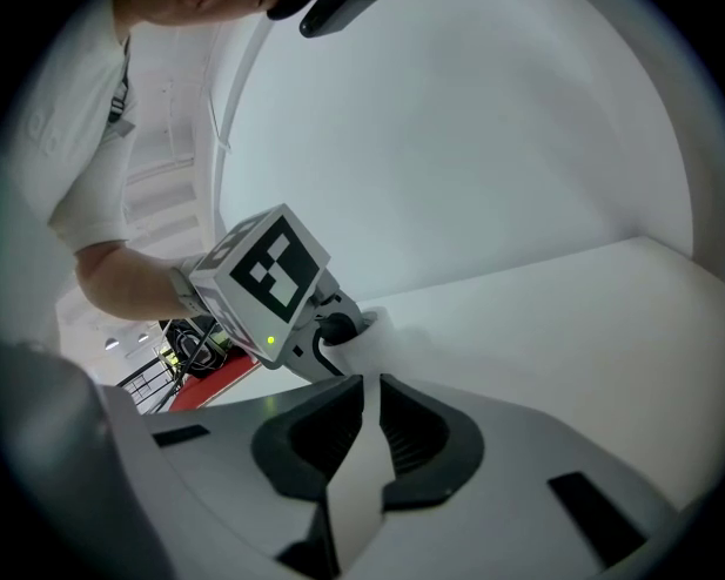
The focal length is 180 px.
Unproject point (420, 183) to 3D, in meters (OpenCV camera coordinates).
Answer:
(0.133, -0.247, 0.363)

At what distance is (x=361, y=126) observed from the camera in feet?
1.225

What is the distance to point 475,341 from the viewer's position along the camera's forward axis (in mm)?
197

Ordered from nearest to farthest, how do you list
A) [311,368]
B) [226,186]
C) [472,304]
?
[311,368] < [472,304] < [226,186]

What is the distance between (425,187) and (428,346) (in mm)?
344

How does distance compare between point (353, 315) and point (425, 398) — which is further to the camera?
point (353, 315)

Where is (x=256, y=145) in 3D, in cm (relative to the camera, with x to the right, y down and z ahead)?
(-54.8, -74.3, 67.9)

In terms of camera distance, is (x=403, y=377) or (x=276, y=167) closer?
(x=403, y=377)

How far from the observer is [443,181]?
32.9cm

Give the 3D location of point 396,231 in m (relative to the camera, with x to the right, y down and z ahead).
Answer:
(0.091, -0.156, 0.457)

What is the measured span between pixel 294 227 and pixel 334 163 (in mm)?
504

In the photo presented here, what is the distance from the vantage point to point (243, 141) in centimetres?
74.1

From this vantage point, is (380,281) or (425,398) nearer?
(425,398)

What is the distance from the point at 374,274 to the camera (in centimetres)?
56.9

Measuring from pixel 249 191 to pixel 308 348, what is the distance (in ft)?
3.736

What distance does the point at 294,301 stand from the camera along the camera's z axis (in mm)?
123

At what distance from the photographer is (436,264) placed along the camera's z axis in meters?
0.424

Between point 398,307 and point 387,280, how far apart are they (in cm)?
13.9

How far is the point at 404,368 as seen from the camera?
0.224 meters

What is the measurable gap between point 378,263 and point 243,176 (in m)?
1.036

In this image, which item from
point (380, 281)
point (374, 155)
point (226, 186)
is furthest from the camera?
point (226, 186)

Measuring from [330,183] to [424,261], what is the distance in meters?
0.388

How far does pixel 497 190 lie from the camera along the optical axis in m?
0.270
